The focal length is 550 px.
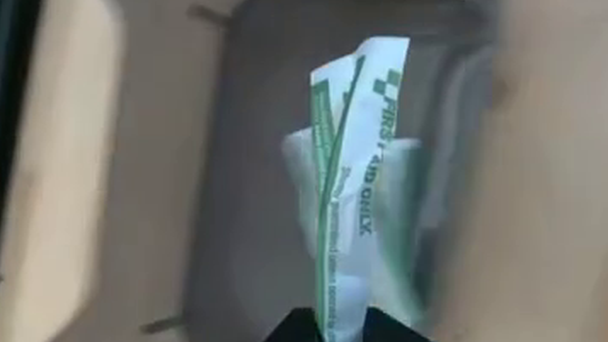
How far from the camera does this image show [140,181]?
0.269m

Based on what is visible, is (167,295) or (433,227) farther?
(167,295)

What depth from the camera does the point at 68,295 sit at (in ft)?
0.944

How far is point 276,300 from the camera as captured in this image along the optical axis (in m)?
0.235

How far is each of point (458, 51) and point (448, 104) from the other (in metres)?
0.019

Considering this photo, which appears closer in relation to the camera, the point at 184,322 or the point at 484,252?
the point at 484,252

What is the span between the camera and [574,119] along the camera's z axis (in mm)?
192

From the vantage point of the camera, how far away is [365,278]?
0.304ft

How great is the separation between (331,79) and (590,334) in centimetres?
14.5

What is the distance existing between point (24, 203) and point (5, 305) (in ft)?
0.207

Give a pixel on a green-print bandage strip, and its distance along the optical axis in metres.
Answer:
[351, 174], 0.094 metres

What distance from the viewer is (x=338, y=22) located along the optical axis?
0.229 meters

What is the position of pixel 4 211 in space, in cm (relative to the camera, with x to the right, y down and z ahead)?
(-17.4, 2.3, 31.0)

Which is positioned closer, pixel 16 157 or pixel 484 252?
pixel 484 252

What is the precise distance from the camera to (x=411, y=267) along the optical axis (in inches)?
8.27

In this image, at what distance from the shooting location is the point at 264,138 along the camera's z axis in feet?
0.791

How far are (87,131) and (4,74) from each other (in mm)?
60

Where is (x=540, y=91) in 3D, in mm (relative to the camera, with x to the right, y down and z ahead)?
(81, -27, 197)
